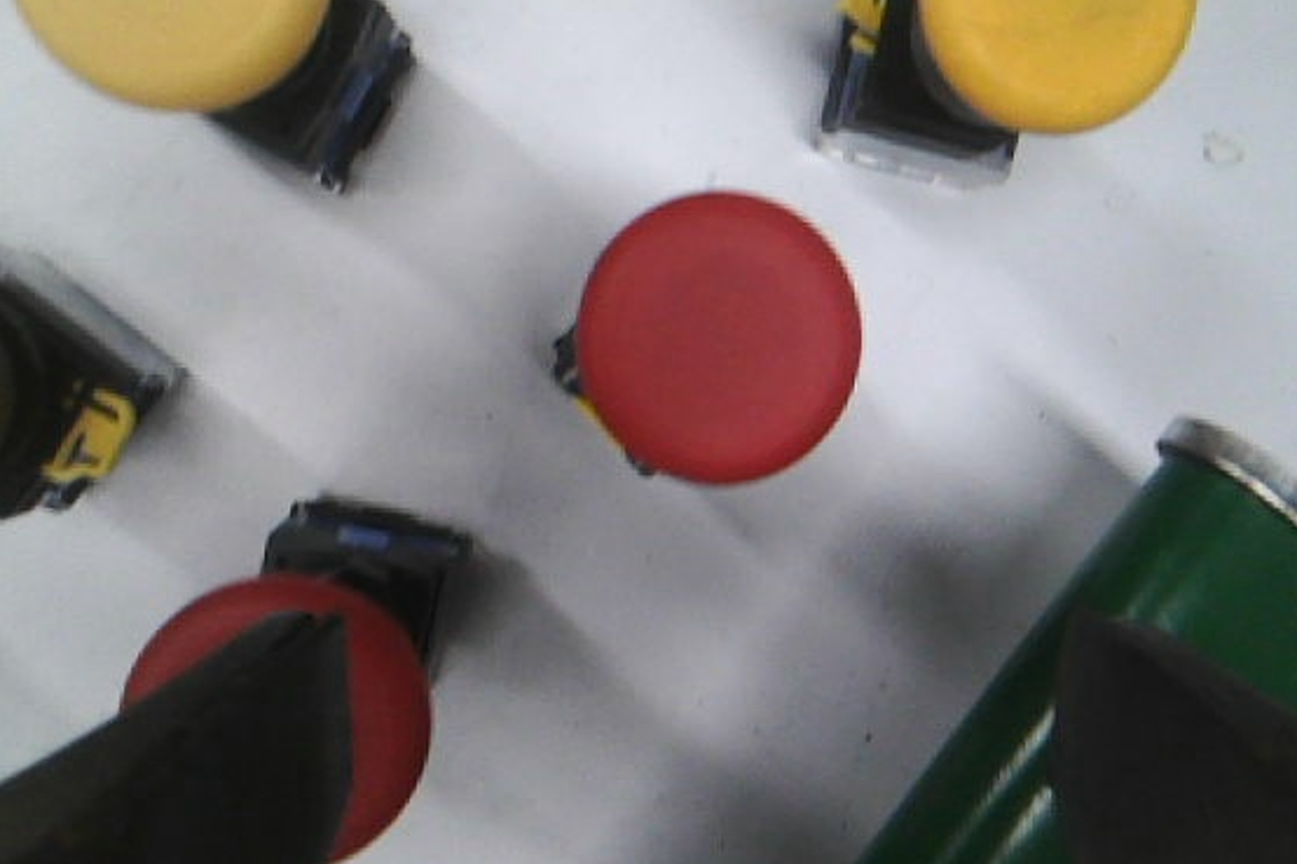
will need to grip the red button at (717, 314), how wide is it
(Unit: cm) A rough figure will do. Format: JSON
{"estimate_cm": 4}
